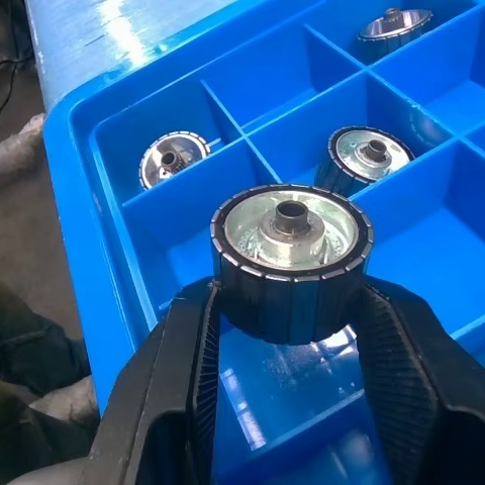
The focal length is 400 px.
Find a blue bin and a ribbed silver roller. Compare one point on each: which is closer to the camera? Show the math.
Blue bin: at (273, 76), depth ~ 19.8 cm
Ribbed silver roller: at (175, 151), depth ~ 17.7 cm
Depths: 17.7 < 19.8
Closer: ribbed silver roller
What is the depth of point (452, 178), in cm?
14.6
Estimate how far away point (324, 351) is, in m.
0.139
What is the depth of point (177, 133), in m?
0.178
